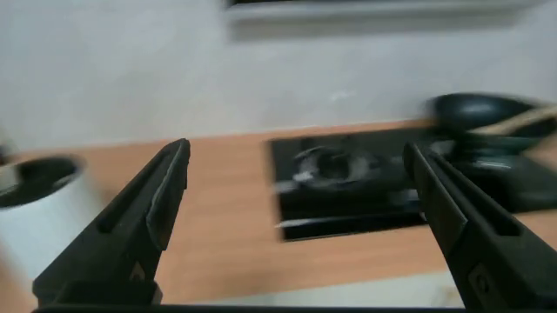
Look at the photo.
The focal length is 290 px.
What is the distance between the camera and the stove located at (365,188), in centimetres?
The depth is 67.3 cm.
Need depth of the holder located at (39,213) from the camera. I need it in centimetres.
That's 40.1 cm.
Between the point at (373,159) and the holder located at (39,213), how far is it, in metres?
Best guess: 0.699 m.
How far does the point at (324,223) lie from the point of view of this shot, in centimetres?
The camera is 59.1 cm from the point at (324,223).
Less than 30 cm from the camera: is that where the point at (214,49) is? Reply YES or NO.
NO.
